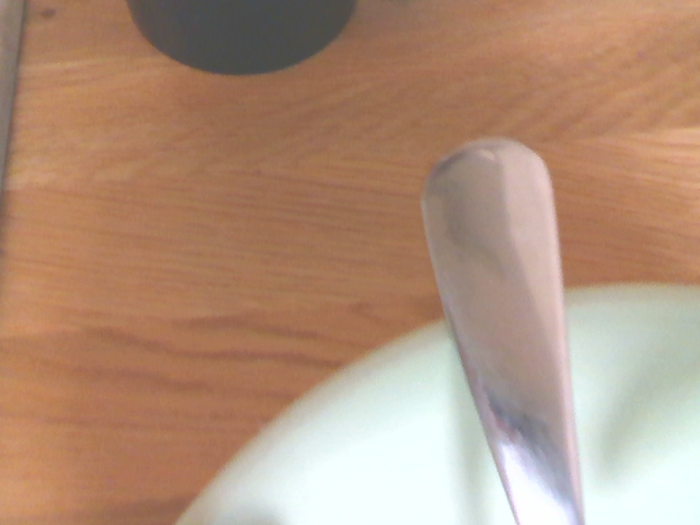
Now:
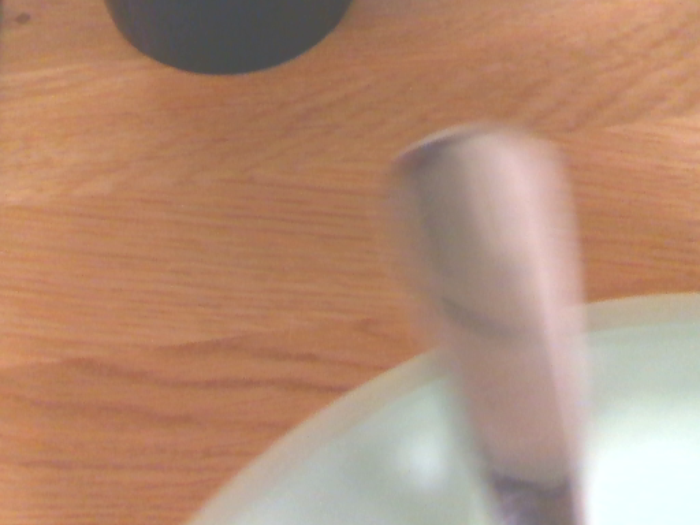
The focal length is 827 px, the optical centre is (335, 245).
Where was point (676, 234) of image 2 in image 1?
[636, 237]
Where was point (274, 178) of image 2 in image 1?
[279, 172]
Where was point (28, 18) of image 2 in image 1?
[53, 13]
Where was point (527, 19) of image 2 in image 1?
[511, 37]
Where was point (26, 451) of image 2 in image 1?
[52, 409]
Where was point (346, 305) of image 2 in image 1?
[342, 289]
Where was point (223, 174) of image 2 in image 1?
[233, 166]
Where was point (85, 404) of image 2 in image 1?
[105, 368]
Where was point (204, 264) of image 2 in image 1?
[214, 247]
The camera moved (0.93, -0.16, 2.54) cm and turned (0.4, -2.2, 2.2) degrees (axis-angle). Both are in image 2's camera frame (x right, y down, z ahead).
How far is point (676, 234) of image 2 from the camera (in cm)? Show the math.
In image 1: (636, 237)
Lens distortion: small
Without the rotation = (636, 237) rotated by (-0.4, 2.2, -2.2) degrees = (672, 230)
Shift in x = 672 - 676 = -4 px, too small to triangulate
Depth by eye ≈ 23.3 cm
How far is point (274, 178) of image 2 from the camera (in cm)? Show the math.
In image 1: (279, 172)
Lens distortion: small
Without the rotation = (279, 172) rotated by (-0.4, 2.2, -2.2) degrees = (308, 180)
Shift in x = 308 - 274 = 34 px
Pixels from centre = 308 - 335 = -27 px
Depth = (focal length * move right - pixels from centre * move ahead) / shift = (827 * 0.93 - (-27) * 2.54) / 34 = (769.11 - (-68.58)) / 34 = 837.69 / 34 = 24.6 cm
